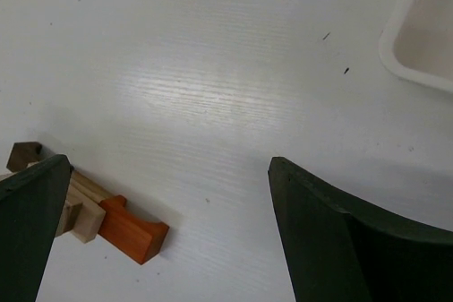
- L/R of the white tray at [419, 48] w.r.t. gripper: right
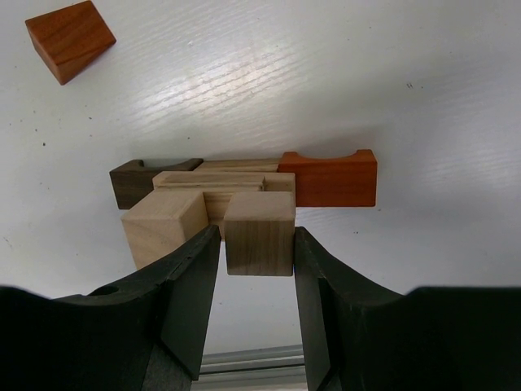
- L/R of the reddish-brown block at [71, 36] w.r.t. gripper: left
